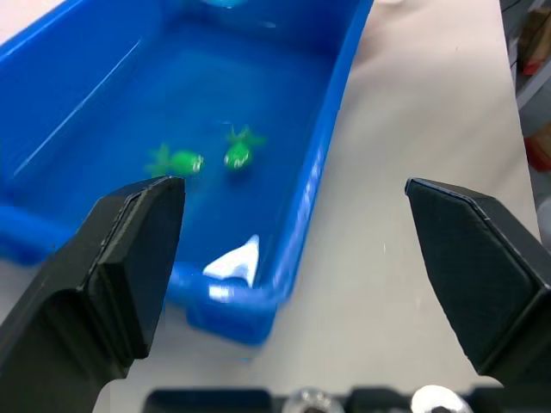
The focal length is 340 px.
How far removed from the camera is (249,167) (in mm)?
230

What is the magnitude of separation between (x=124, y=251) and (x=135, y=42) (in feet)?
0.890

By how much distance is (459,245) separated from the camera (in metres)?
0.074

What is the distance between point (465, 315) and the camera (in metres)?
0.072

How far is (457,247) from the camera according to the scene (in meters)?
0.075

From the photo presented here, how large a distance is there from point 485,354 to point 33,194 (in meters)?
0.237

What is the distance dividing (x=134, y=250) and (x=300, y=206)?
9.9 centimetres

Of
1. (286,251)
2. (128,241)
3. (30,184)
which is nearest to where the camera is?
(128,241)

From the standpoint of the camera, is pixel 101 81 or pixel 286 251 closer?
pixel 286 251

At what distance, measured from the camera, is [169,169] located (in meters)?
0.223

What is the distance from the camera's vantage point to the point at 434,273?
8.6 cm

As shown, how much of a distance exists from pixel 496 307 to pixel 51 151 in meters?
0.253

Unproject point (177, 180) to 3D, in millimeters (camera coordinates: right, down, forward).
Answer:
(-26, -7, 91)

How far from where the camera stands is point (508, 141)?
31.3 centimetres

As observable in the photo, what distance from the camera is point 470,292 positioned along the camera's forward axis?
0.070 metres

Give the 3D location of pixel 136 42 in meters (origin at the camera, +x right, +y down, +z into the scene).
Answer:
(-0.112, -0.134, 0.275)

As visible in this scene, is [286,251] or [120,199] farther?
[286,251]

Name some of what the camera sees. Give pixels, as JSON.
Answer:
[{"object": "tub", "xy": [232, 263]}]
